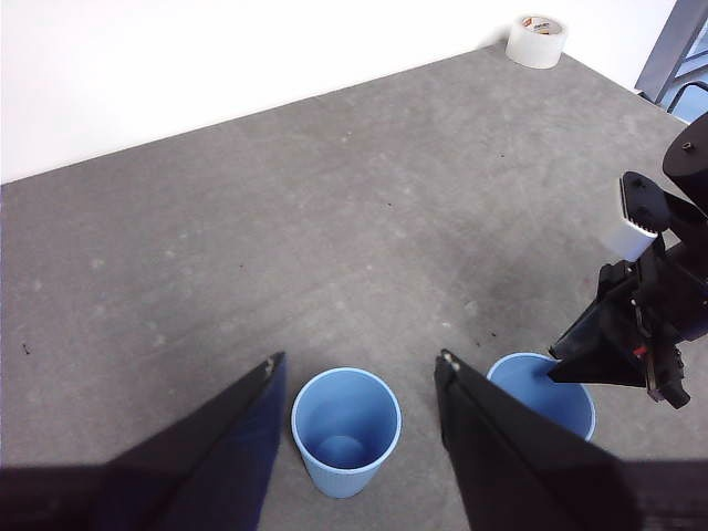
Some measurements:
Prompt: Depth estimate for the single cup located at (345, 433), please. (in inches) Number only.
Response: 18.9

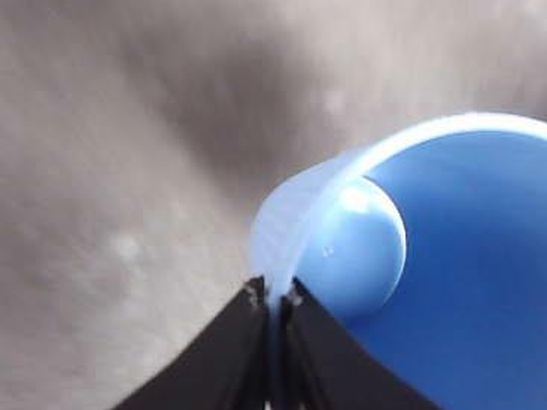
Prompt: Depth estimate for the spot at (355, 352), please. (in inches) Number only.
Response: 3.9

